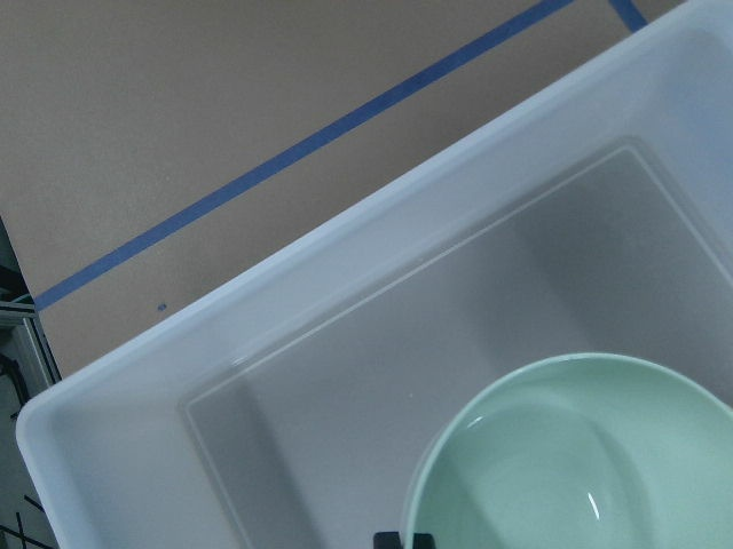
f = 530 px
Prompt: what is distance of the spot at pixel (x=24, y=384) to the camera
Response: roughly 44.9 in

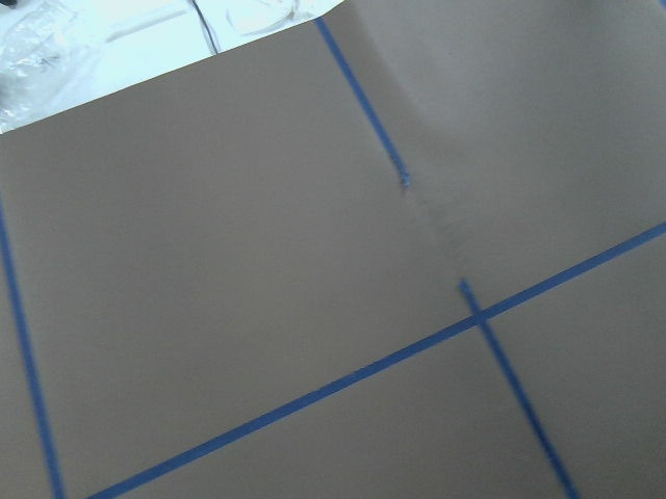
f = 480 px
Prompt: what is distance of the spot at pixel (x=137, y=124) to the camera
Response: roughly 20.8 in

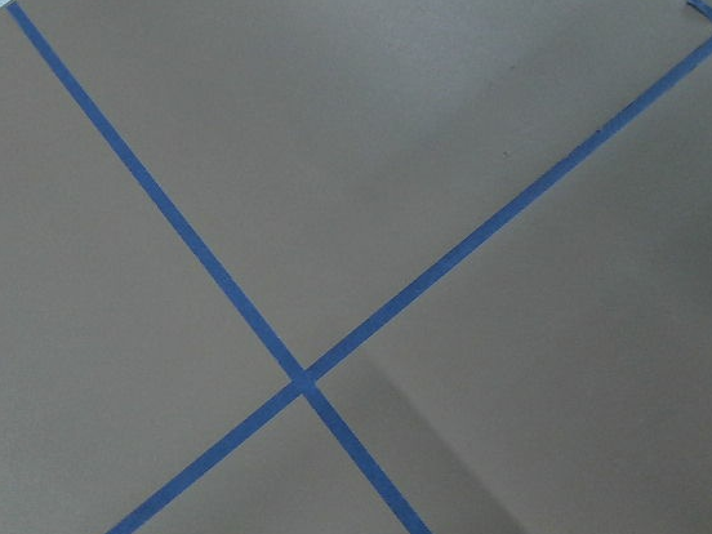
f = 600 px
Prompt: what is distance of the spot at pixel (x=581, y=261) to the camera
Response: roughly 15.3 in

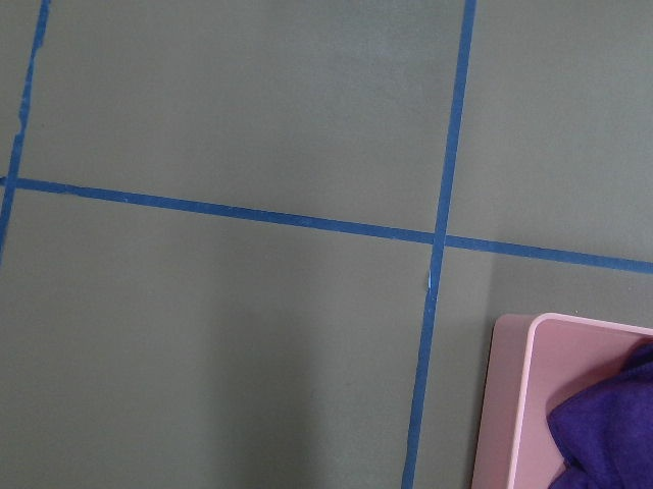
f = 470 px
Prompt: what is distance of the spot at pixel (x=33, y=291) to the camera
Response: roughly 17.2 in

